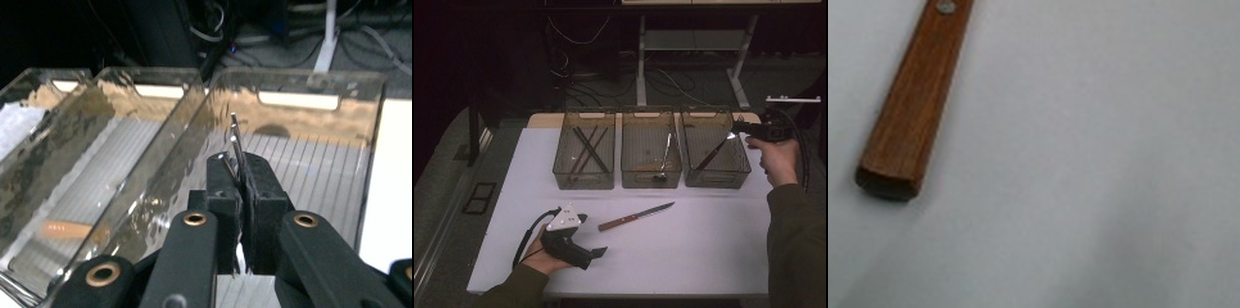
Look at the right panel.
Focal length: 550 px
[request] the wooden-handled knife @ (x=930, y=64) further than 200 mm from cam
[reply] No
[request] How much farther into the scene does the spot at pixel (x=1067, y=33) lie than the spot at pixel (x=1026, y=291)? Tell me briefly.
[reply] Around 49 mm, I think.
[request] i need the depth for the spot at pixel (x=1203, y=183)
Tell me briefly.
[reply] Looks like 155 mm.
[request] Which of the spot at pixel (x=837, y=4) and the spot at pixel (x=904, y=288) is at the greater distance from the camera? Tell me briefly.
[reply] Looks like the spot at pixel (x=837, y=4).
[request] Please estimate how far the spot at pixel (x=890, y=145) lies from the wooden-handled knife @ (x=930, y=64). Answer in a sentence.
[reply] It's about 29 mm.
